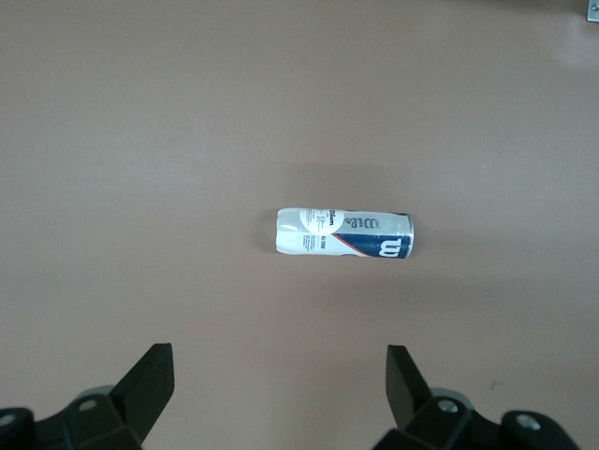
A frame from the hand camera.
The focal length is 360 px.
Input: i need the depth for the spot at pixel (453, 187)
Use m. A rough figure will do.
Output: 0.63
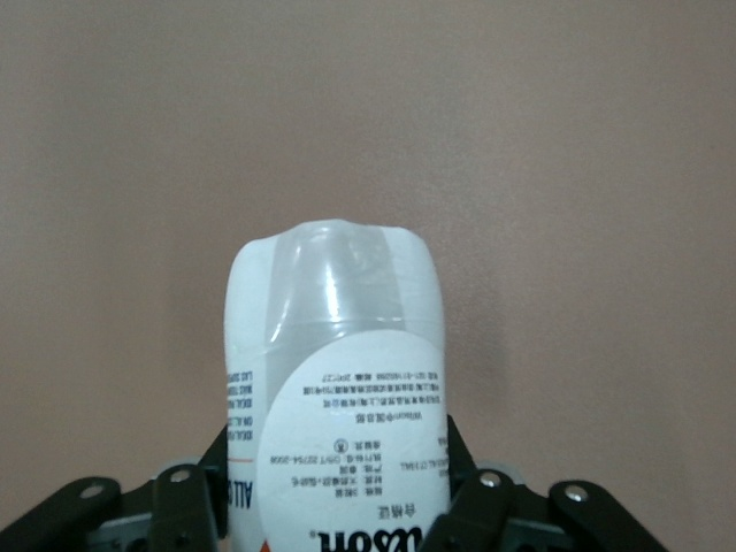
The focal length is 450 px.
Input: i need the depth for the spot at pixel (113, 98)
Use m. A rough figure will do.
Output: 0.23
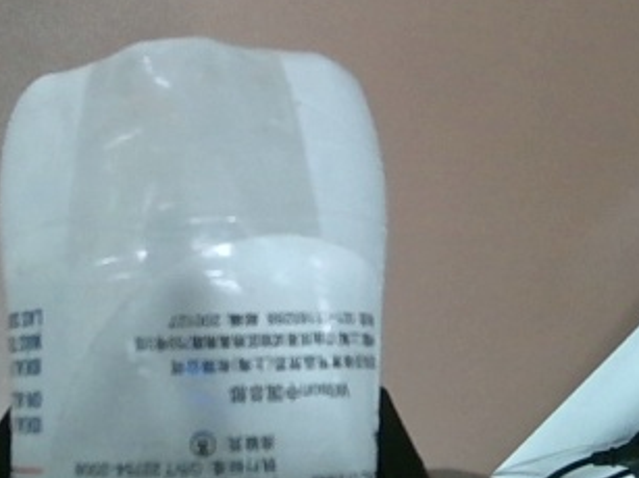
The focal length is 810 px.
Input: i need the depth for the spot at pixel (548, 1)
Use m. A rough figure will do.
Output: 0.30
